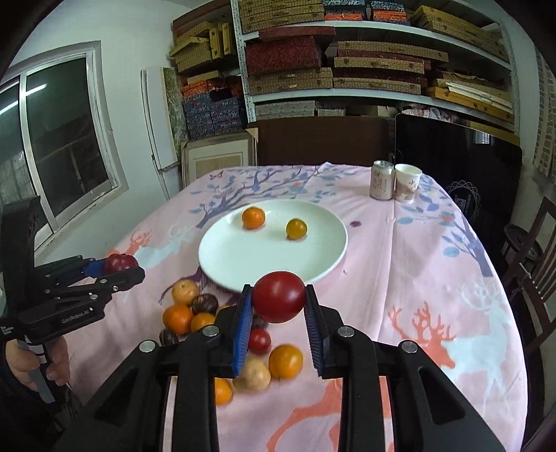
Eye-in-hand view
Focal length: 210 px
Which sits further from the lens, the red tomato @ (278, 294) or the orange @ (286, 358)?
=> The orange.
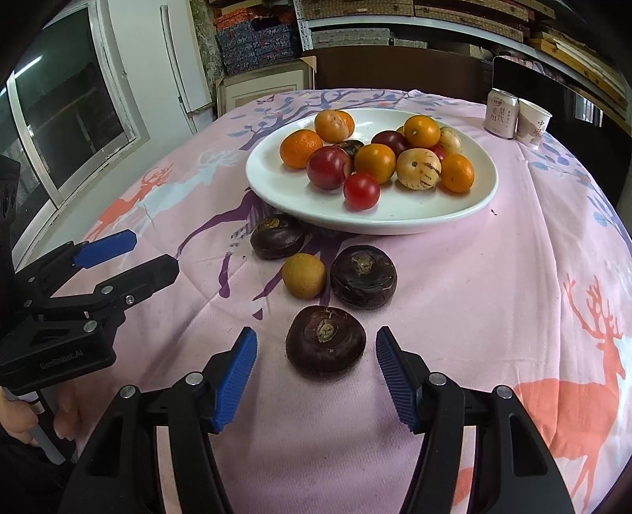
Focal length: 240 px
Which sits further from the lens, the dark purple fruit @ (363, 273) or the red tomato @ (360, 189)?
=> The red tomato.
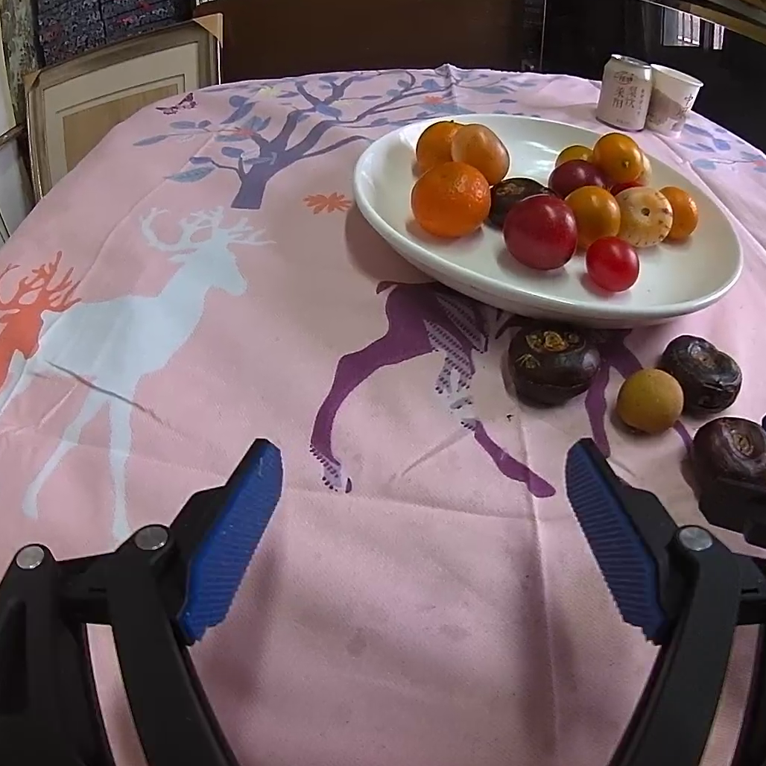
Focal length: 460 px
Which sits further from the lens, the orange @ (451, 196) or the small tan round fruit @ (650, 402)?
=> The orange.
